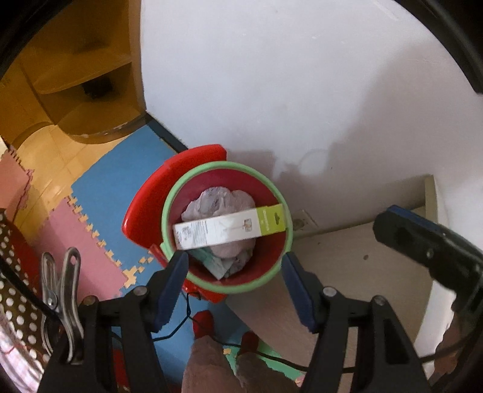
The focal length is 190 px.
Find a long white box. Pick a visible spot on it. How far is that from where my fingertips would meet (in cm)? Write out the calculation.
Where the fingertips would meet: at (237, 254), depth ≈ 13.1 cm
Long white box: at (229, 227), depth ≈ 33.1 cm
Forward = object depth − fingertip depth = 33.1 − 13.1 = 20.0 cm
Right of the fingertips ≈ -1.4 cm
Down from the fingertips ≈ 0.4 cm
Total distance = √(forward² + right² + down²) = √(20.0² + (-1.4)² + 0.4²) = 20.1 cm
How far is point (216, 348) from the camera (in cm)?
51.3
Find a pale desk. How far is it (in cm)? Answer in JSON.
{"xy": [362, 257], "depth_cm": 29.6}
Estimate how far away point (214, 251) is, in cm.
37.4
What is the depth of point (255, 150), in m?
0.483
